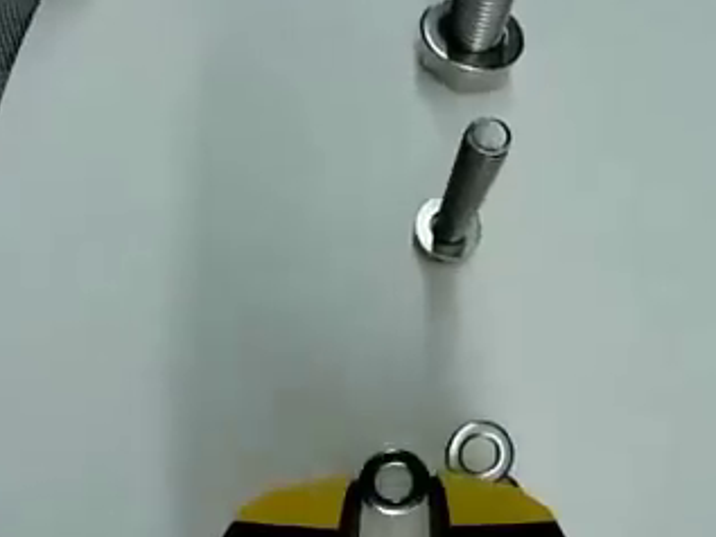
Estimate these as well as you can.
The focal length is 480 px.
From where the picture was taken, the white table at (188, 294) is about 144 mm away.
The distance separating the white table at (188, 294) and the thin threaded stud at (464, 192) is roughly 89 mm.
The distance between the camera and the small steel washer at (394, 481) comes out to 125 mm.
The thin threaded stud at (464, 192) has a depth from the camera of 113 mm.
The point at (100, 280) and the small steel washer at (394, 481) are 115 mm apart.
Of the point at (674, 384) and the point at (98, 224), the one with the larger depth is the point at (98, 224).
